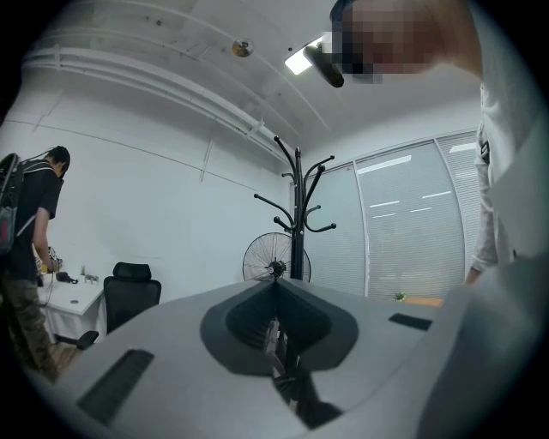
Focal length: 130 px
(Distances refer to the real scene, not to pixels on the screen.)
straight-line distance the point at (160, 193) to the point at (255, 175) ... 1.4 m
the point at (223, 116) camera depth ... 1.2 m
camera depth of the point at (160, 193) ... 1.1 m
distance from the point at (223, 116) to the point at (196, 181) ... 0.9 m
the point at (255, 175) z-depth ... 2.1 m
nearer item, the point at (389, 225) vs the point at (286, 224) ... the point at (389, 225)
